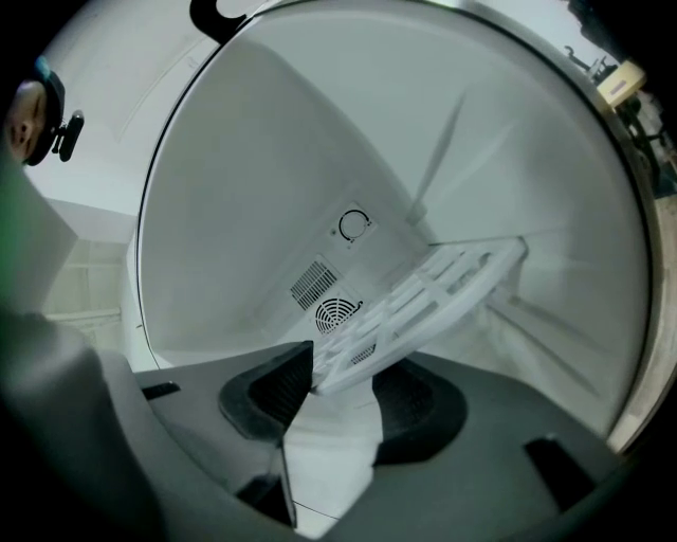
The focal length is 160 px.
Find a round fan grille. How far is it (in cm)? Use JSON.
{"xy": [339, 313], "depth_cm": 24.8}
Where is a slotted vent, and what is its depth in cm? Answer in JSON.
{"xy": [314, 283], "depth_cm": 25.9}
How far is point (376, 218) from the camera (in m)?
0.21
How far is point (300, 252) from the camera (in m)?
0.25
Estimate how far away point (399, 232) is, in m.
0.21
